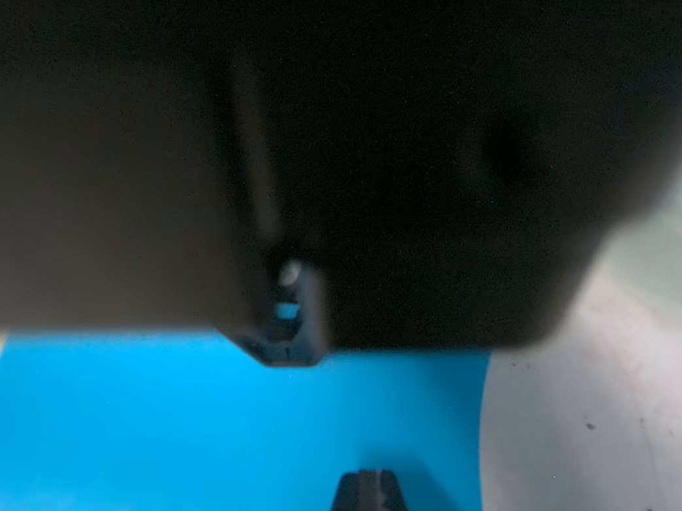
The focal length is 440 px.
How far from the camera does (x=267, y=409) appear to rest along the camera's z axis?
112 mm

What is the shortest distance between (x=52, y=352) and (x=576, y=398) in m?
0.14

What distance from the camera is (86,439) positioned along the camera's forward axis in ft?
0.34

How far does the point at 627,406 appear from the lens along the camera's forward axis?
0.13m

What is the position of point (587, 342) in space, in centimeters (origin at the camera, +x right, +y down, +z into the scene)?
(7.8, 2.5, 13.7)

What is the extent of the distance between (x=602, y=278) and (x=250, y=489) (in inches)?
4.97

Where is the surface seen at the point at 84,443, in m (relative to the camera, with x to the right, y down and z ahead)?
(-0.057, 0.039, 0.103)

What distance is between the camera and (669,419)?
131 mm

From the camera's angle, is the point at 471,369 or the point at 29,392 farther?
the point at 471,369

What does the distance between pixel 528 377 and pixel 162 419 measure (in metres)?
0.10

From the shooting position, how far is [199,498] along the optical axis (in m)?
0.10

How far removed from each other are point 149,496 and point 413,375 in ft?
0.23

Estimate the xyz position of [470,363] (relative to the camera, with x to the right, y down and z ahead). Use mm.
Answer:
(38, 29, 127)

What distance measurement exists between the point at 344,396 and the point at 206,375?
0.04 metres

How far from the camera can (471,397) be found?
0.12 m

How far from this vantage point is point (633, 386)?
0.439 ft

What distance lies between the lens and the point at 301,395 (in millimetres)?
115

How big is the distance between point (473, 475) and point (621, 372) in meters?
0.06

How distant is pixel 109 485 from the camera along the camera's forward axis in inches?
3.96
